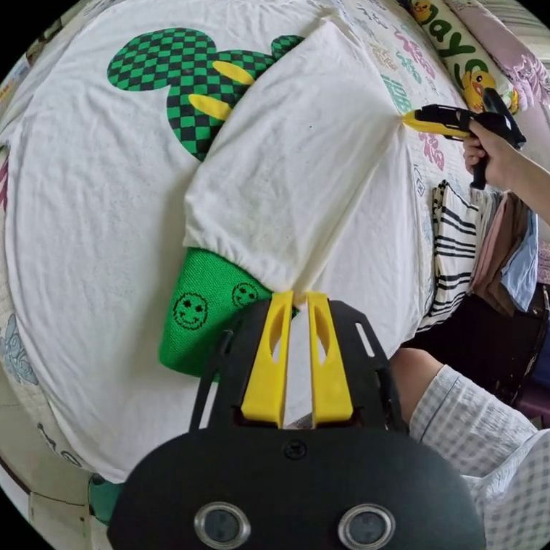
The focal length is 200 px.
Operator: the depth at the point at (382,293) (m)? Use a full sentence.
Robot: Seen from the camera, the point at (382,293) lies at a depth of 0.311 m.
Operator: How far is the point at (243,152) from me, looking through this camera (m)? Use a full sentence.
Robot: The estimated depth of the point at (243,152) from the camera is 0.171 m.
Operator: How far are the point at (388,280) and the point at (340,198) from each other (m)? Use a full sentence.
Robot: The point at (388,280) and the point at (340,198) are 0.171 m apart.
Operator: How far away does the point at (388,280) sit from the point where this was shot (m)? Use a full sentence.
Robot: The range from the camera to the point at (388,280) is 0.313 m.
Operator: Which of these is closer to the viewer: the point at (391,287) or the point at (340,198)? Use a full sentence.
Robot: Between the point at (340,198) and the point at (391,287), the nearer to the camera turns out to be the point at (340,198).
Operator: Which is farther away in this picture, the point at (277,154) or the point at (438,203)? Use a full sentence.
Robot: Comparing the point at (277,154) with the point at (438,203), the object at greater depth is the point at (438,203).
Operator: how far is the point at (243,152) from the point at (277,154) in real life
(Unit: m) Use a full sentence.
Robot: Going straight from the point at (277,154) to the point at (243,152) covers 0.040 m.
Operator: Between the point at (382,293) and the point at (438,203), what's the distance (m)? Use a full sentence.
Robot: Between the point at (382,293) and the point at (438,203), the distance is 0.298 m.
